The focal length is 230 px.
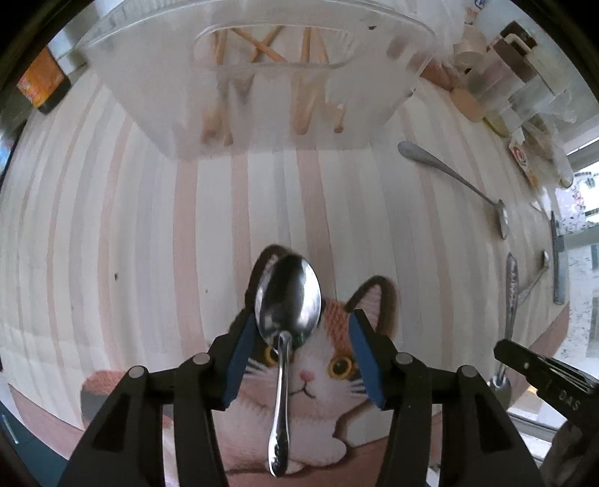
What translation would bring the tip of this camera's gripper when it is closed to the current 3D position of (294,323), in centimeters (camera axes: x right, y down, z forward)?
(-0.3, 0.6, 0.1)

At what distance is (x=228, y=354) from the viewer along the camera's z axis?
0.255 feet

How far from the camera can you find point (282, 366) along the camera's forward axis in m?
0.13

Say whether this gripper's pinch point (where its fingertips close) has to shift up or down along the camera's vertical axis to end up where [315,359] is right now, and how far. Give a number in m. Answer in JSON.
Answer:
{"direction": "down", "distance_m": 0.033}

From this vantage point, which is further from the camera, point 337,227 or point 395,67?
point 337,227

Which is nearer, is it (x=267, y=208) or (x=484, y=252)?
(x=267, y=208)

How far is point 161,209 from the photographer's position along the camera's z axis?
136 mm

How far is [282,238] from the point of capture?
14.6cm

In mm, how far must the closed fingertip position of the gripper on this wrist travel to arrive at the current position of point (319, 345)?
29

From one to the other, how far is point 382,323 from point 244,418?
0.12 m

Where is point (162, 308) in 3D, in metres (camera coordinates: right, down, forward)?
(-0.090, 0.036, 0.128)

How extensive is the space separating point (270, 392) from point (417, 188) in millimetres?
190

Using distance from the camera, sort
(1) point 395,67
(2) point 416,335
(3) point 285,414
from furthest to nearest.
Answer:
(2) point 416,335
(3) point 285,414
(1) point 395,67

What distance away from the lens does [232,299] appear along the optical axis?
0.14 m

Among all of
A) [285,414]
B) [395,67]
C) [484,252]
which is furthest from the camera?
[484,252]

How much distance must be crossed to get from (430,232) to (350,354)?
11.4 centimetres

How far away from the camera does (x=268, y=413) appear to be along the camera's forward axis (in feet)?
0.42

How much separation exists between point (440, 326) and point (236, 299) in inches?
6.24

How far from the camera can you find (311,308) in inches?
5.26

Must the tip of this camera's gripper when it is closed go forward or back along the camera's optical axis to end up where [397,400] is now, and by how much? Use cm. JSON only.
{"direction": "back", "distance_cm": 7.1}

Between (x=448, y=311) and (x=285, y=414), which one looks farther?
(x=448, y=311)

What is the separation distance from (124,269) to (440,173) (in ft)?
0.90

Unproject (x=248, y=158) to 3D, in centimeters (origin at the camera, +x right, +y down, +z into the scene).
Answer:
(-3.7, -6.7, 15.0)

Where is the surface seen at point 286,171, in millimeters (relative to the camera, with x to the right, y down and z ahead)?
(-10, -57, 153)

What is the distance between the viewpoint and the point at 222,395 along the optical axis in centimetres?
6.0

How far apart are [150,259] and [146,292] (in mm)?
22

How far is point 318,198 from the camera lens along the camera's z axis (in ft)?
0.50
